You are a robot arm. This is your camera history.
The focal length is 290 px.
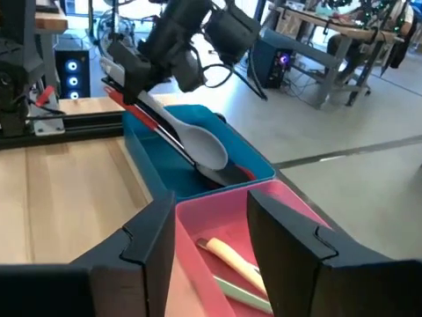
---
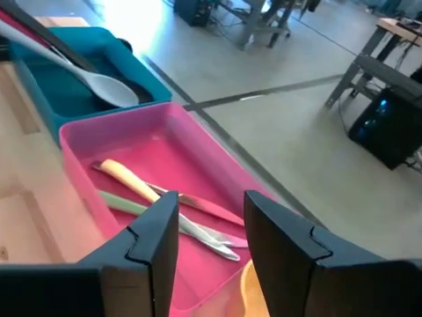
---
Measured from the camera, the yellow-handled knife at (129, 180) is 0.4 m away.
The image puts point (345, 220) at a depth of 1.8 m.
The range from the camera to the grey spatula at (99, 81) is 0.4 m.
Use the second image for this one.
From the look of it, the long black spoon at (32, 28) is 0.4 m from the camera.
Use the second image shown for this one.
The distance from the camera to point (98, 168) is 0.4 m.
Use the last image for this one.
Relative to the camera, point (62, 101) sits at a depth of 0.5 m.
